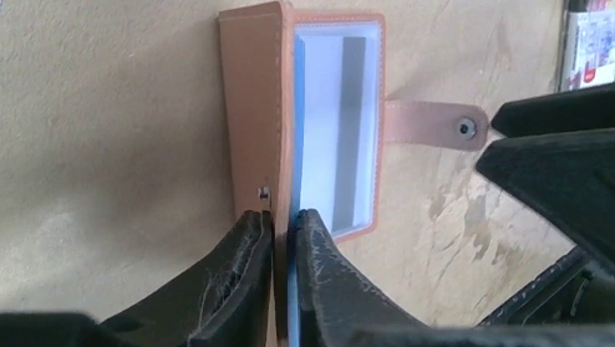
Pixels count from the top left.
Can you tell if the point at (445,9) is closer to the camera than the point at (445,243)?
Yes.
Give me the depth of the point at (21,44). Give it in inches.
5.7
Okay, the point at (584,270) versus the point at (320,54): which one's closer to the camera?
point at (320,54)
What's the depth to the point at (137,294), in inches?
7.5
How far into the scene is the point at (350,192), counting from the camera, in inches?
9.5
In three-dimensional space, how far apart are the point at (137,294) and the point at (584,270), in inches?
15.7
